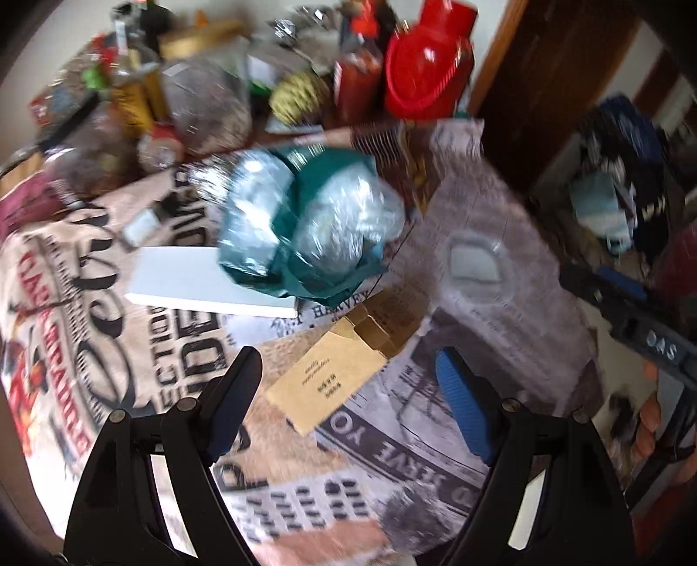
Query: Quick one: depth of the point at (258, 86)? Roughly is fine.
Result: 0.29 meters, roughly.
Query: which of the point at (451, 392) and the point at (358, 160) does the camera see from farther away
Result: I'd go with the point at (358, 160).
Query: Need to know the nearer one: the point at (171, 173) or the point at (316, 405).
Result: The closer one is the point at (316, 405).
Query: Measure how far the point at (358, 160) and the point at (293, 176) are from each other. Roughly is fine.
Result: Straight line: 0.04 meters.
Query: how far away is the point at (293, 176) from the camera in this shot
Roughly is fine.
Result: Maybe 0.16 meters.
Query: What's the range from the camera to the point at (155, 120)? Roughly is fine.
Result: Close to 0.24 meters.
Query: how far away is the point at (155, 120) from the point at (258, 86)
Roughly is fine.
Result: Roughly 0.15 meters.
